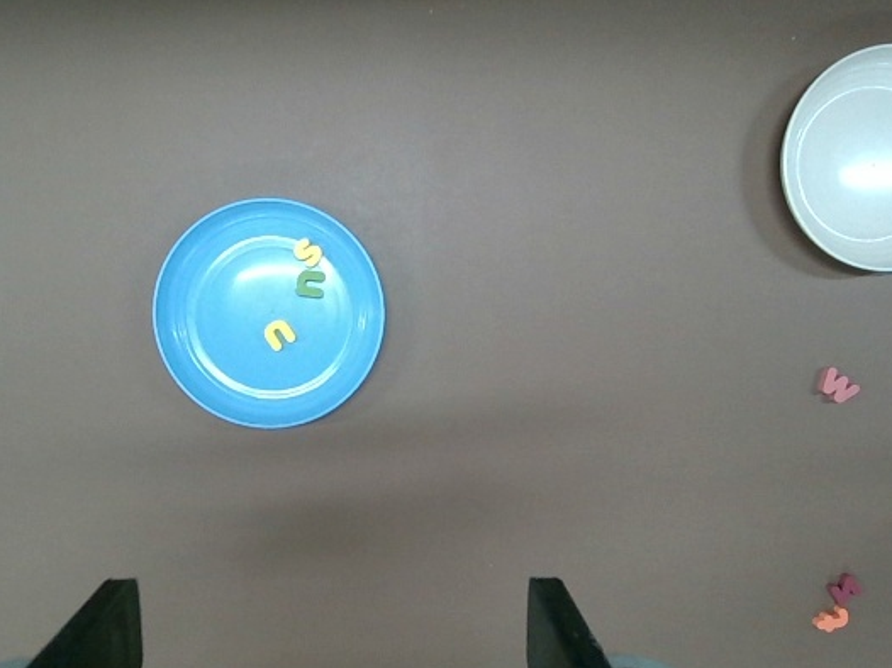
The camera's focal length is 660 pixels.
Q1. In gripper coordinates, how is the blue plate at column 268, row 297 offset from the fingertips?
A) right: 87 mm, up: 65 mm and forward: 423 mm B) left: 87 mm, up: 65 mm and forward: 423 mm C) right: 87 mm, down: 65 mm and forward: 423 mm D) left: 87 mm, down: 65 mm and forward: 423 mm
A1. B

